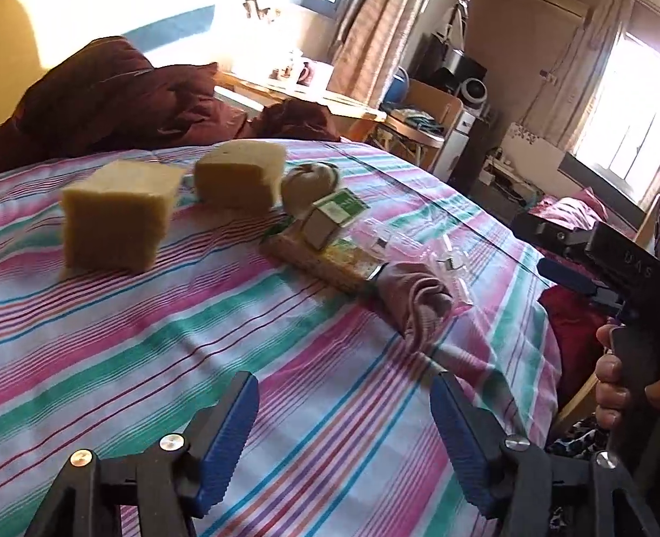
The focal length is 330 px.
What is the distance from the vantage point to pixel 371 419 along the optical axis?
17.1 centimetres

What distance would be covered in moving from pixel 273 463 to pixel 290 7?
5.358 ft

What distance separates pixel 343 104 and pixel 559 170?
2188mm

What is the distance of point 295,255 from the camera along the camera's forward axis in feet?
0.88

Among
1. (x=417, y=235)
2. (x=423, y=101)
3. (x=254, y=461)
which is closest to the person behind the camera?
(x=254, y=461)

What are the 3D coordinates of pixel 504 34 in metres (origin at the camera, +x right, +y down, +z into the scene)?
(1.534, -2.155, 2.139)

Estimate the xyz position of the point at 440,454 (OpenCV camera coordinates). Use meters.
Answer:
(0.062, 0.106, 0.160)

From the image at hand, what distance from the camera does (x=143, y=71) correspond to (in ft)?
0.96

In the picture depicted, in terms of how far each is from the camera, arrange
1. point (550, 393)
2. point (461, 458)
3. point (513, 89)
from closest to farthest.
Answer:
1. point (461, 458)
2. point (550, 393)
3. point (513, 89)

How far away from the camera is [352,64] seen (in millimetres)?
1467

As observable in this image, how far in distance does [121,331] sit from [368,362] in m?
0.15

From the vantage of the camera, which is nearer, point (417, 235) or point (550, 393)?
point (550, 393)

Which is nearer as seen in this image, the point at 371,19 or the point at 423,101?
the point at 371,19

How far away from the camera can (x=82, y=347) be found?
0.14 metres

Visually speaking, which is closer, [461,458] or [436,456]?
[461,458]

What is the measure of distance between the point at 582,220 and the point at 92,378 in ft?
5.18

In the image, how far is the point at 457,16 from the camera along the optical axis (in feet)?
4.51

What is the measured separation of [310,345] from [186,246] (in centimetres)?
13.0

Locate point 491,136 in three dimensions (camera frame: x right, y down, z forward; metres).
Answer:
(1.410, -1.192, 2.535)

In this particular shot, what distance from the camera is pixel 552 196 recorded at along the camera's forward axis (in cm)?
224.4

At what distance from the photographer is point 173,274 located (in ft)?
0.71

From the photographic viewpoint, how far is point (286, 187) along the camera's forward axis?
297 mm

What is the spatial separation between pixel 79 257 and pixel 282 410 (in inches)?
6.79
